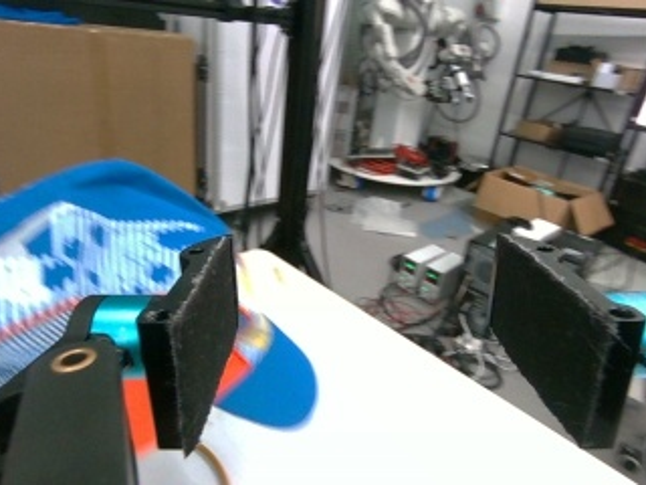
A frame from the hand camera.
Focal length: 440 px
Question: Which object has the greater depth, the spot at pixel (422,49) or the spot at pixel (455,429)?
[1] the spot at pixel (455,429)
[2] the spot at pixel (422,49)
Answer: 2

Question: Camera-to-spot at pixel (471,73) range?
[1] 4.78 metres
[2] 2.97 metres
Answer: 2

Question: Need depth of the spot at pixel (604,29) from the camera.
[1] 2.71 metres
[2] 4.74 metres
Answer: 1

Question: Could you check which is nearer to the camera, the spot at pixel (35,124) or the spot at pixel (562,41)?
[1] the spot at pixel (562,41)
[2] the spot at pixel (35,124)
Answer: 2

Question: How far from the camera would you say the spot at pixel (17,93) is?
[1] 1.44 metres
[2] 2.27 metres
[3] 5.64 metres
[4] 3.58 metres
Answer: 1

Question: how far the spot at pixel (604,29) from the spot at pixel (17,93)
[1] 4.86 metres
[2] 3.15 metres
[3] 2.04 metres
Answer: 2

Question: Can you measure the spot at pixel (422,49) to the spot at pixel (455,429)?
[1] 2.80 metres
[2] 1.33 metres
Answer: 1

